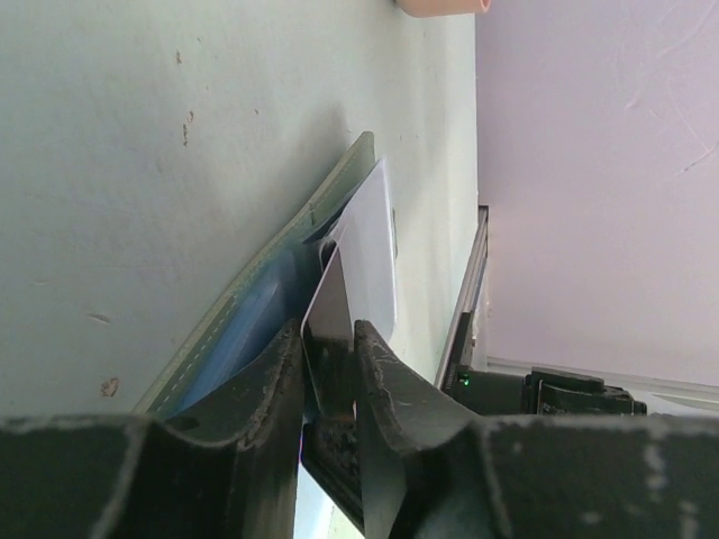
Operator: Guess how far the spot at (325, 98) is from the lens. Reply in plain English.
Robot: I'd estimate 173mm.
Operator: If you stretched a string from the spot at (354, 259) straight to the spot at (574, 221), how long would it be? Reply in plain English.
Robot: Roughly 574mm.
Operator: So how far away from us is the spot at (354, 259) in this picture? Reply in plain English.
Robot: Roughly 166mm.
Operator: how far the spot at (15, 304) from the spot at (314, 100)
Reply in plain English.
Robot: I'd say 119mm.
